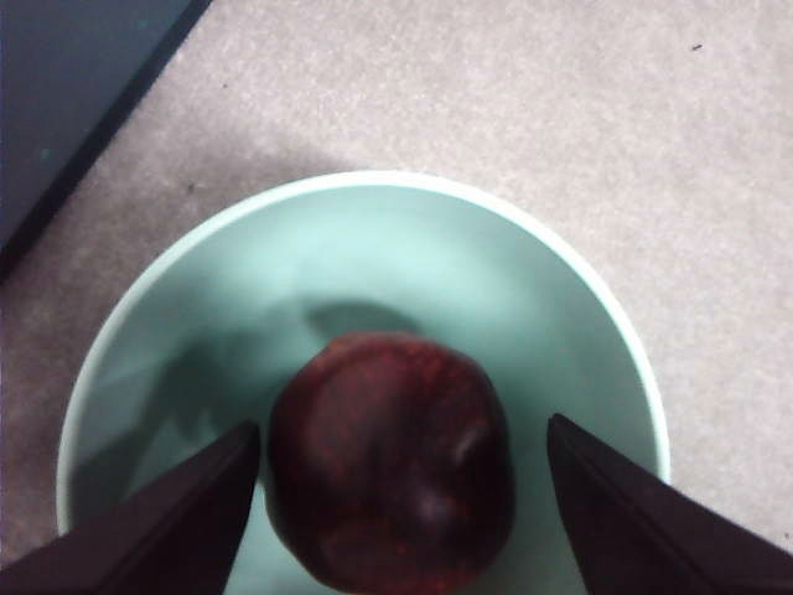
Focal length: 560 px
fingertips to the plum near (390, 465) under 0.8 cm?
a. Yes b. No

b

